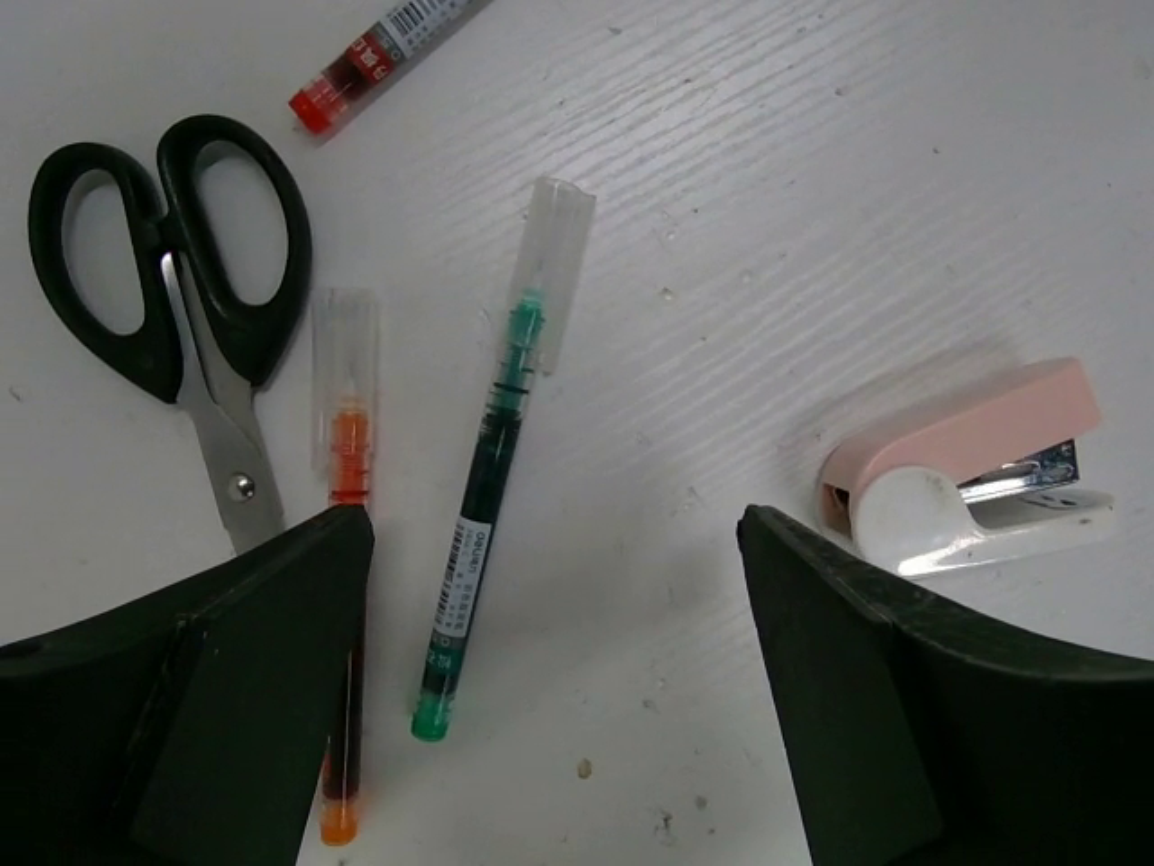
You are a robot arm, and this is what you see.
With the pink-and-white mini stapler as the fixed target, is the scissors moved down or up in the image? -> down
Which direction, right or left, gets the scissors over to the pink-and-white mini stapler? -> right
Given a maximum jaw aperture of 0.78 inches, is the pink-and-white mini stapler too wide to be grasped between the jaws? -> yes
